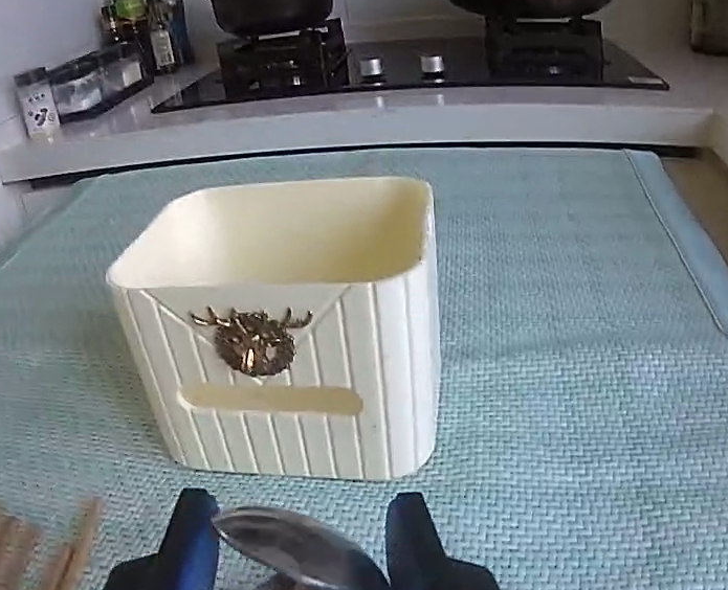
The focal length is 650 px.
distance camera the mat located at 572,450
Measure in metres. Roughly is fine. I'd say 0.34 metres.
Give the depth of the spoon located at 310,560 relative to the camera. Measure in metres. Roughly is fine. It's 0.13 metres away.
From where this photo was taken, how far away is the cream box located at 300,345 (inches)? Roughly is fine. 12 inches.
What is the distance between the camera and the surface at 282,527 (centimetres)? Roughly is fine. Approximately 13 centimetres.
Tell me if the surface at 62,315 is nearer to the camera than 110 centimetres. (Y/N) Y
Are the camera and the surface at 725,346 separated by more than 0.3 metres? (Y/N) Y
